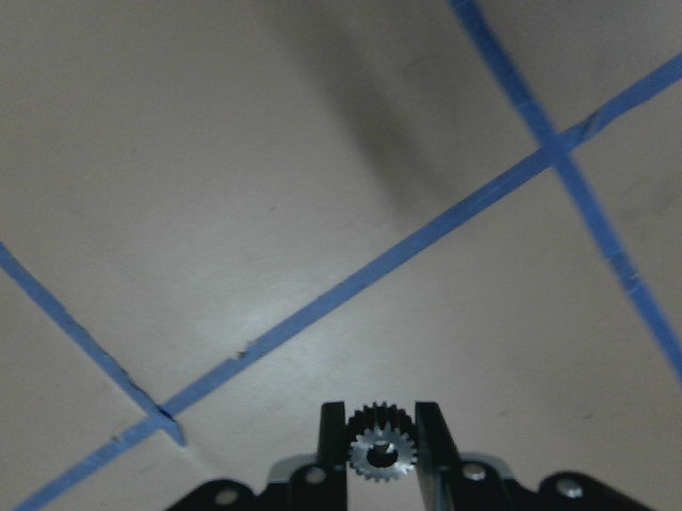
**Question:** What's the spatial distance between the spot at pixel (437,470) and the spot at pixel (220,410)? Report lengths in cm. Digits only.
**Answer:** 15.3

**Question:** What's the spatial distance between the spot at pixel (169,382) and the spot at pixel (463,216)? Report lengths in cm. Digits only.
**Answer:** 15.8

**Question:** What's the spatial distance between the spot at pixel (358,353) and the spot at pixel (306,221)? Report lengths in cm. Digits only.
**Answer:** 6.7

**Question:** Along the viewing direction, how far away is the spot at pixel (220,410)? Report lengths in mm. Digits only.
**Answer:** 244

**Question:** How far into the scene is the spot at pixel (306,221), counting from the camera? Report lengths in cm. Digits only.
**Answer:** 21.0

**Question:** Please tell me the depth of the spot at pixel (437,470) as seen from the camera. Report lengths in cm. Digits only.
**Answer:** 11.8

